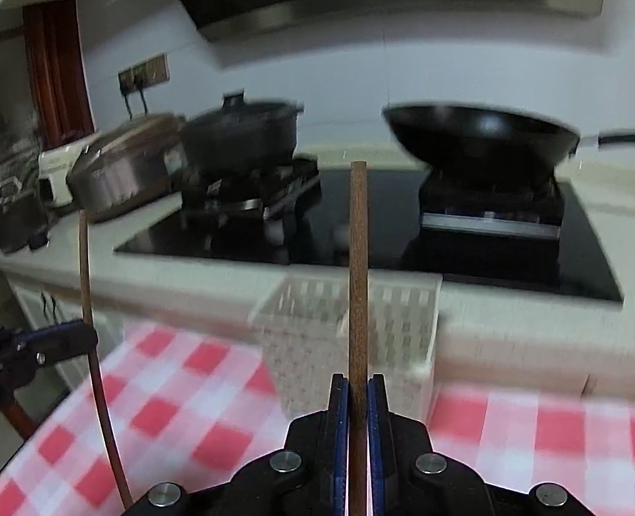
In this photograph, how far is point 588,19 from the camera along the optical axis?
1.782ft

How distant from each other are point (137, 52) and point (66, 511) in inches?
50.32

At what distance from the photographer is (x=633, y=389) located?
295mm

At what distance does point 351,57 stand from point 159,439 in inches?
33.50

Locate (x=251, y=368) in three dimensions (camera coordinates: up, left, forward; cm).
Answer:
(-13.9, 8.6, 47.6)

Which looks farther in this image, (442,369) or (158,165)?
(158,165)

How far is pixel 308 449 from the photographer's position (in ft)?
0.270

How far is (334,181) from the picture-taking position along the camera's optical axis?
793mm

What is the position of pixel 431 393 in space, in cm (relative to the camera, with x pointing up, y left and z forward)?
(-13.4, -11.2, 35.3)

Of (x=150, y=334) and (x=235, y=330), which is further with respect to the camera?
(x=150, y=334)

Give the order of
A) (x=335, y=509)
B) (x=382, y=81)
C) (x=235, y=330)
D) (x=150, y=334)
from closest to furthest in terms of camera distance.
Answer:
(x=335, y=509), (x=235, y=330), (x=150, y=334), (x=382, y=81)

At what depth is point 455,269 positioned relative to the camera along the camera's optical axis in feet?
1.385

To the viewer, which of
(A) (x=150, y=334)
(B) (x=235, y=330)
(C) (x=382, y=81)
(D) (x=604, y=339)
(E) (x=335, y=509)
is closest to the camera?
(E) (x=335, y=509)

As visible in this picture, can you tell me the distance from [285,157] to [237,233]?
187 millimetres

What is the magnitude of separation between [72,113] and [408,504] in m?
1.678

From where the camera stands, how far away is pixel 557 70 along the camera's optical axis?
0.635 m

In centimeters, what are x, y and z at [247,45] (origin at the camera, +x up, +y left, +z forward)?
(57.1, 19.7, 91.4)

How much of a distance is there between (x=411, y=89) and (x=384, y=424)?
856 mm

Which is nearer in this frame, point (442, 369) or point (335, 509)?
point (335, 509)

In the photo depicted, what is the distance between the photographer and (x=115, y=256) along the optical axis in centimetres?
64.9

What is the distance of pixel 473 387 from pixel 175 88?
45.15 inches

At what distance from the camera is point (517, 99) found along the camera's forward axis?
70.8 cm

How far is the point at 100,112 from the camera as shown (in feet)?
4.145
